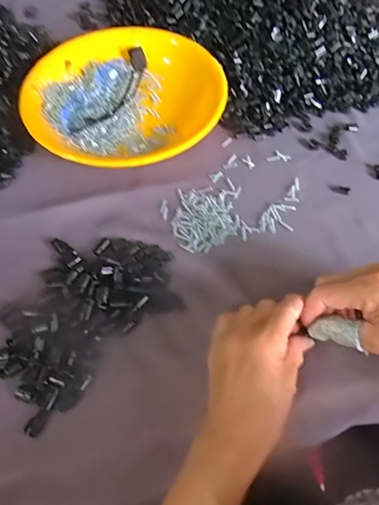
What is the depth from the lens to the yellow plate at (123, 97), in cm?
50.6
